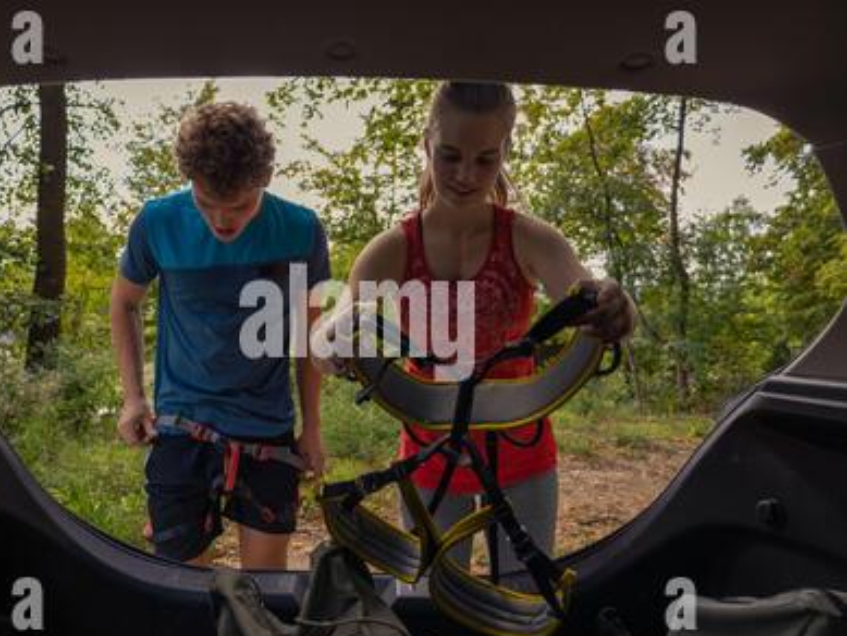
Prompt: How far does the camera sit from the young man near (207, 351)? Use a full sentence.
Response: The young man near (207, 351) has a depth from the camera of 316.6 centimeters.

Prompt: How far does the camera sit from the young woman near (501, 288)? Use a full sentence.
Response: The young woman near (501, 288) has a depth from the camera of 269.7 centimeters.

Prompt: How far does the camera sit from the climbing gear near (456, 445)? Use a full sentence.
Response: The climbing gear near (456, 445) has a depth from the camera of 225.7 centimeters.

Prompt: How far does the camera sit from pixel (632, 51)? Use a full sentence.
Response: Pixel (632, 51) has a depth from the camera of 242.3 centimeters.

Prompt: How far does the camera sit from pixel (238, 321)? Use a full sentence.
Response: Pixel (238, 321) has a depth from the camera of 318.3 centimeters.

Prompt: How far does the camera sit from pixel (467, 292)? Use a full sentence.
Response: Pixel (467, 292) has a depth from the camera of 268.6 centimeters.

